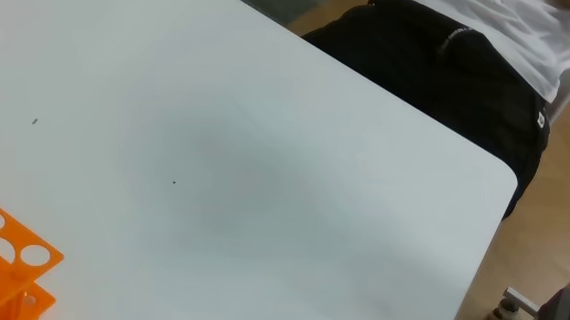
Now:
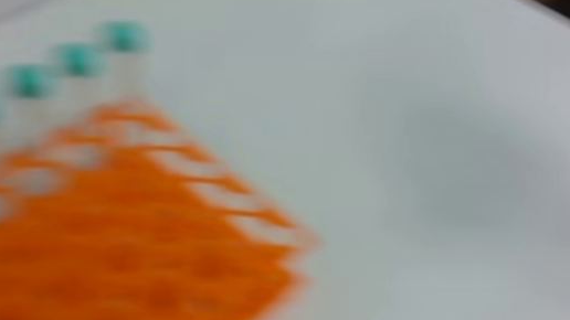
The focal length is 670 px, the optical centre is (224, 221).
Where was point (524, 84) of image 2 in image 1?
[300, 93]
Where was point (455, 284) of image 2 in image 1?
[235, 279]
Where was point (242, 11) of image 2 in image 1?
[27, 4]
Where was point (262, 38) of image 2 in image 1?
[48, 32]
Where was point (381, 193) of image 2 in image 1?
[168, 192]
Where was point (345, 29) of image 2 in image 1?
[135, 30]
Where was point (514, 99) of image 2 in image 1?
[292, 107]
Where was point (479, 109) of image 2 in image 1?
[261, 115]
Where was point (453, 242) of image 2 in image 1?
[234, 239]
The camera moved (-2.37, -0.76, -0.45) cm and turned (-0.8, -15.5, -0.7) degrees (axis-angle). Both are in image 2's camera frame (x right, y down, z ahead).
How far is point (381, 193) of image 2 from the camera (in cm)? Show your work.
Same point in image 1: (168, 192)
Lens distortion: small
With the camera's turn undone = (168, 192) rotated by (0.8, 15.5, 0.7) degrees = (351, 183)
Shift in x = 351 - 381 = -30 px
Pixels from centre = 351 - 224 = 127 px
Depth = (focal length * move right - pixels from centre * move ahead) / shift = (670 * (-2.37) - 127 * (-0.45)) / (-30) = (-1587.9 - (-57.15)) / (-30) = -1530.75 / (-30) = 51.0 cm
